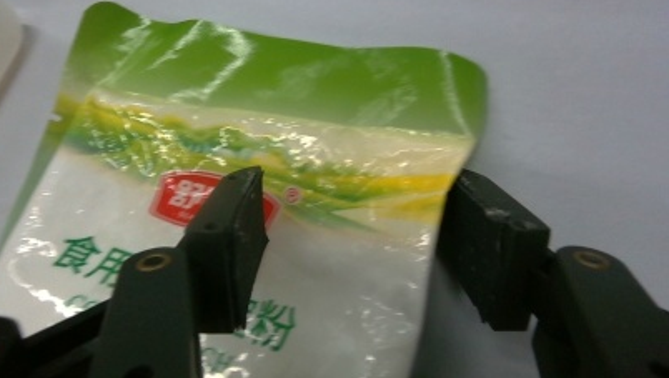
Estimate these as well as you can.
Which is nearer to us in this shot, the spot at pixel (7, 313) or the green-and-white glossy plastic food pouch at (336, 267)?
The green-and-white glossy plastic food pouch at (336, 267)

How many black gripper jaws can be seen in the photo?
There are two black gripper jaws.

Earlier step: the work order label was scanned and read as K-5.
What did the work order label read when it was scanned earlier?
The work order label read K-5.

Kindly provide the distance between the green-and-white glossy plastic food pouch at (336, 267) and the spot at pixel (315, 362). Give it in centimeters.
2.4 centimeters

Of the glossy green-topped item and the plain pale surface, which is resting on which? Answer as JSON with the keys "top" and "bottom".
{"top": "glossy green-topped item", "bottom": "plain pale surface"}

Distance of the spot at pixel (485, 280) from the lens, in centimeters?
8.1 centimeters

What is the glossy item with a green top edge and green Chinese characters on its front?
A plastic food pouch

